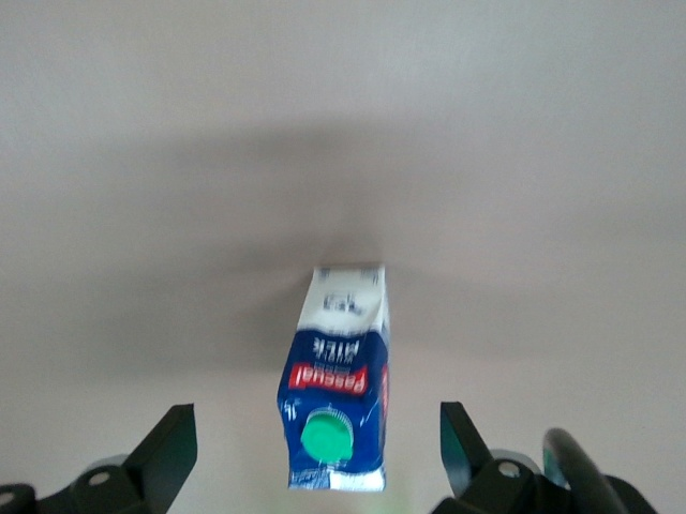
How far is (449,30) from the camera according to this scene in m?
0.35

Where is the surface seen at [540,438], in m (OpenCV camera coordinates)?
(0.242, 0.224, 0.511)

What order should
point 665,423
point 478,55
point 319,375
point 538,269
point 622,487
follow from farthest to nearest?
point 665,423 → point 538,269 → point 478,55 → point 319,375 → point 622,487

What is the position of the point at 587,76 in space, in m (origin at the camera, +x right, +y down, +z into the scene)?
(0.211, -0.159, 0.357)

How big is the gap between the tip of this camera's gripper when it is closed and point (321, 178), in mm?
278

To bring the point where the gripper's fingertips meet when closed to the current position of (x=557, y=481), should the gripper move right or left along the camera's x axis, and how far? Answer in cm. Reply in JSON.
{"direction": "right", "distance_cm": 6.7}

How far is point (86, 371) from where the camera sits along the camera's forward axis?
1.683 ft

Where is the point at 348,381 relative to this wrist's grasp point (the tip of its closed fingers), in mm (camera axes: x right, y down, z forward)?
(13, 25, 120)

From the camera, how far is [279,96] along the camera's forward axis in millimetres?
379

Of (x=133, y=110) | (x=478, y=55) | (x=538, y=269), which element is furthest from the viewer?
(x=538, y=269)

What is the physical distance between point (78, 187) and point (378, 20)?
1.106ft

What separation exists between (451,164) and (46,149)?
0.40 meters

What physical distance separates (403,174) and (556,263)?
18.5 cm

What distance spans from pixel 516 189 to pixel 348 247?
173 mm

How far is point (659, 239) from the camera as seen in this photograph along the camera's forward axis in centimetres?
40.8

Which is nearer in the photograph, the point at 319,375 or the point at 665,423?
the point at 319,375

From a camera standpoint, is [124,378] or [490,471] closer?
[490,471]

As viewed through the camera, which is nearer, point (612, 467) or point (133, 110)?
point (133, 110)

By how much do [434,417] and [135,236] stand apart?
40.4cm

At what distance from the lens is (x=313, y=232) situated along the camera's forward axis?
42.7 centimetres

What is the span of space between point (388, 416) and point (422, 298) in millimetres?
168

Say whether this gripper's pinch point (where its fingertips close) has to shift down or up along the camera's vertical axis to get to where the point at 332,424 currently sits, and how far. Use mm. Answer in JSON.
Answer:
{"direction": "down", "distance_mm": 44}

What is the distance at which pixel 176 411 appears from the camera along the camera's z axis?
0.15 metres

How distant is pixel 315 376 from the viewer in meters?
0.29

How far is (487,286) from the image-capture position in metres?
0.44

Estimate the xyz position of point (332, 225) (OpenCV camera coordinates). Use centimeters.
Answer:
(-1.3, -3.4, 42.3)

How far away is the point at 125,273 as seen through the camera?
0.46 meters
